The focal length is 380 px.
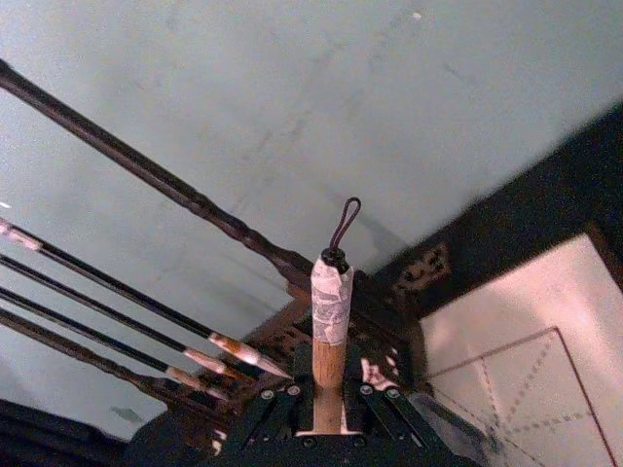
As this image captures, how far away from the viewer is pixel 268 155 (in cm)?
34.7

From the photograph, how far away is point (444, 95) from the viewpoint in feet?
0.96

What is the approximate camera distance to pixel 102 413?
83.8 cm

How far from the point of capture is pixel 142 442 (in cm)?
79.5

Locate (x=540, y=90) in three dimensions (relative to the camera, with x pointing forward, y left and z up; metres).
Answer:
(0.283, -0.173, 0.107)

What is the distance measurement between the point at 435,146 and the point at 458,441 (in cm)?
22.4

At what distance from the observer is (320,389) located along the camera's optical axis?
6.06 inches

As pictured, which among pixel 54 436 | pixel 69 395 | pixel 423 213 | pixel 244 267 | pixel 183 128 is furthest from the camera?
pixel 54 436

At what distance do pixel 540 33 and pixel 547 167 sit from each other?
0.10 m

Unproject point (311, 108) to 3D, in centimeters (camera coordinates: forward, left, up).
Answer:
(31.3, -0.2, 10.2)

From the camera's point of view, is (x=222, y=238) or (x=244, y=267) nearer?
(x=222, y=238)

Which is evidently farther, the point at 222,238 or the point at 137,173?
the point at 222,238

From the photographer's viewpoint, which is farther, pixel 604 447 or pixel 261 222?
pixel 261 222

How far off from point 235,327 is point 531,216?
1.317 feet

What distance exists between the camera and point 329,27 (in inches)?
10.64

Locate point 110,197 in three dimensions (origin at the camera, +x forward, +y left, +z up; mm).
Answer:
(404, 211, 38)

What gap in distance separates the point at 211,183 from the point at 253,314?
21.4cm

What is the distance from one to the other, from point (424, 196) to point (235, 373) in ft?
0.78

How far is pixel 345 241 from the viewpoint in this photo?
0.41m

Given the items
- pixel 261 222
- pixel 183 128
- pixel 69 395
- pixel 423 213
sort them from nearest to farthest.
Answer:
1. pixel 183 128
2. pixel 423 213
3. pixel 261 222
4. pixel 69 395

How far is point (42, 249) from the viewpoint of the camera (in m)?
0.26

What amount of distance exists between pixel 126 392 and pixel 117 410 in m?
0.10

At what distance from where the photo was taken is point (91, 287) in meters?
0.52
